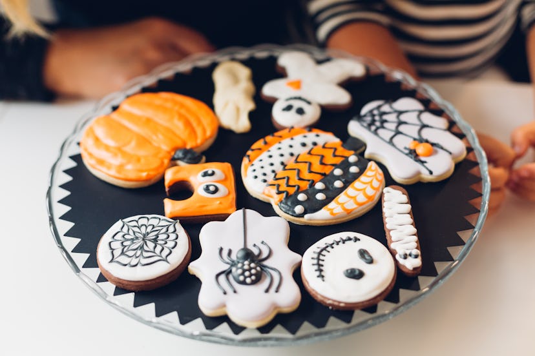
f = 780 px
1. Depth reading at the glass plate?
About 52.8 cm.
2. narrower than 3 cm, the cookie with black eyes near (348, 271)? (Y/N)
N.
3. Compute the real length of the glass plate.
About 30.7 cm.
